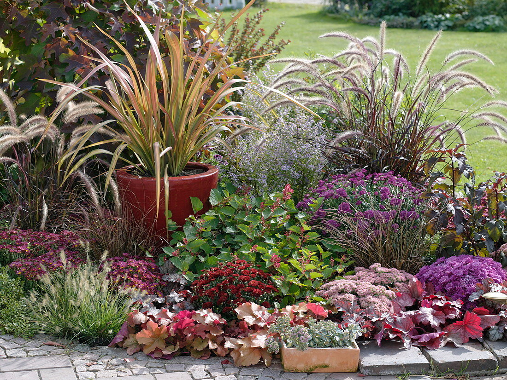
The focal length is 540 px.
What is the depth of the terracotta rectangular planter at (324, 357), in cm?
260.9
